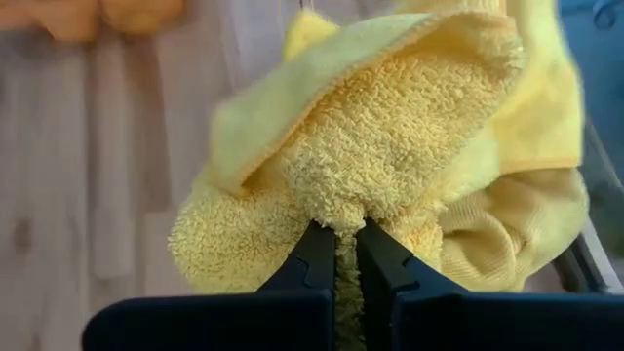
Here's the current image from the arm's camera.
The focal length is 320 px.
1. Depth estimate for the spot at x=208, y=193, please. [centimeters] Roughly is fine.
Approx. 13 centimeters
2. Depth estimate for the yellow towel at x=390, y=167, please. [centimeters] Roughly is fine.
Approx. 10 centimeters
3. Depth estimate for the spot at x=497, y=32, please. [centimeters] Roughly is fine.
Approx. 10 centimeters
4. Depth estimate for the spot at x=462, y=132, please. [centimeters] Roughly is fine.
Approx. 11 centimeters
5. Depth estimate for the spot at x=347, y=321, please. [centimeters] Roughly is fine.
Approx. 9 centimeters
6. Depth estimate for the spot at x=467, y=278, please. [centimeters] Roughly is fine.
Approx. 18 centimeters
